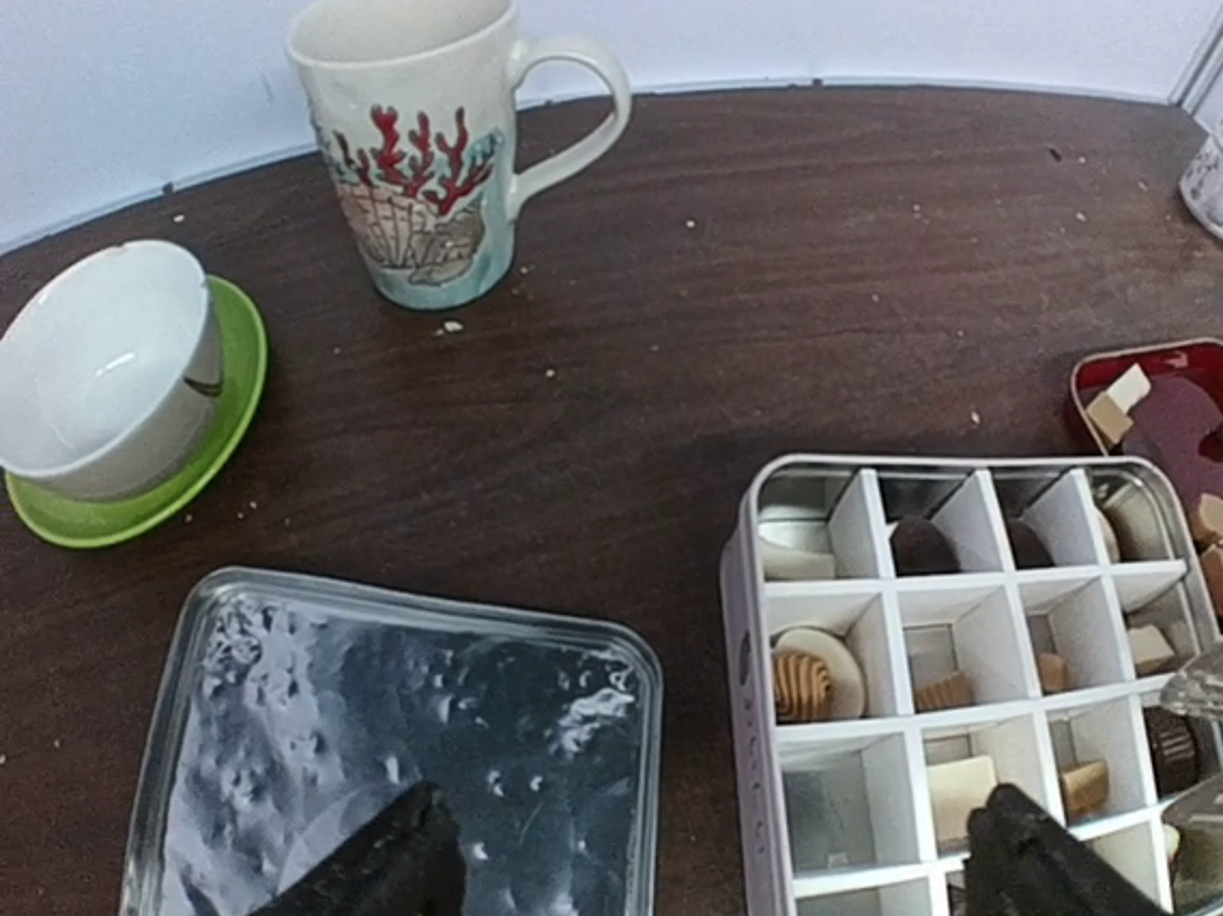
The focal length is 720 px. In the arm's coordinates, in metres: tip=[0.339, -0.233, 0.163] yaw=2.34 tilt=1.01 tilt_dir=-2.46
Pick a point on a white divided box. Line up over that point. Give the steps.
White divided box: at (832, 876)
Going straight down, the gripper lands at: (654, 857)
Gap right in the image ≈ 0.047 m
Gap up in the image ≈ -0.007 m
Image right, in the arm's axes = (cos(yaw), sin(yaw)) = (cos(2.34), sin(2.34)) = (-0.696, 0.718)
Image up, in the arm's axes = (-sin(yaw), cos(yaw)) = (-0.718, -0.696)
Move = gap right × image right + gap up × image up = 0.047 × (-0.696, 0.718) + (-0.007) × (-0.718, -0.696) = (-0.028, 0.039) m
New position = tip + move = (0.339, -0.233) + (-0.028, 0.039) = (0.311, -0.194) m
Distance to move = √((-0.028)² + 0.039²) = 0.048 m
Lined up already (within 0.02 m)? 0.048 ≥ 0.02, so no
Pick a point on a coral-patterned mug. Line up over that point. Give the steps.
Coral-patterned mug: at (413, 59)
Going straight down, the gripper lands at: (654, 857)
Gap right in the image ≈ -0.102 m
Gap up in the image ≈ 0.218 m
Image right, in the arm's axes = (cos(yaw), sin(yaw)) = (cos(2.34), sin(2.34)) = (-0.696, 0.718)
Image up, in the arm's axes = (-sin(yaw), cos(yaw)) = (-0.718, -0.696)
Move = gap right × image right + gap up × image up = -0.102 × (-0.696, 0.718) + 0.218 × (-0.718, -0.696) = (-0.086, -0.225) m
New position = tip + move = (0.339, -0.233) + (-0.086, -0.225) = (0.253, -0.458) m
Distance to move = √((-0.086)² + (-0.225)²) = 0.241 m
Lined up already (within 0.02 m)? 0.241 ≥ 0.02, so no
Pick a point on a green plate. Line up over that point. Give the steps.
Green plate: at (78, 525)
Going straight down, the gripper lands at: (654, 857)
Gap right in the image ≈ -0.255 m
Gap up in the image ≈ 0.092 m
Image right, in the arm's axes = (cos(yaw), sin(yaw)) = (cos(2.34), sin(2.34)) = (-0.696, 0.718)
Image up, in the arm's axes = (-sin(yaw), cos(yaw)) = (-0.718, -0.696)
Move = gap right × image right + gap up × image up = -0.255 × (-0.696, 0.718) + 0.092 × (-0.718, -0.696) = (0.111, -0.247) m
New position = tip + move = (0.339, -0.233) + (0.111, -0.247) = (0.450, -0.480) m
Distance to move = √(0.111² + (-0.247)²) = 0.271 m
Lined up already (within 0.02 m)? 0.271 ≥ 0.02, so no
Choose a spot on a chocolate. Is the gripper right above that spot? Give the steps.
Chocolate: at (1172, 740)
Going straight down, the gripper lands at: (654, 857)
Gap right in the image ≈ 0.200 m
Gap up in the image ≈ 0.027 m
Image right, in the arm's axes = (cos(yaw), sin(yaw)) = (cos(2.34), sin(2.34)) = (-0.696, 0.718)
Image up, in the arm's axes = (-sin(yaw), cos(yaw)) = (-0.718, -0.696)
Move = gap right × image right + gap up × image up = 0.200 × (-0.696, 0.718) + 0.027 × (-0.718, -0.696) = (-0.159, 0.125) m
New position = tip + move = (0.339, -0.233) + (-0.159, 0.125) = (0.180, -0.108) m
Distance to move = √((-0.159)² + 0.125²) = 0.202 m
Lined up (within 0.02 m)? 0.202 ≥ 0.02, so no
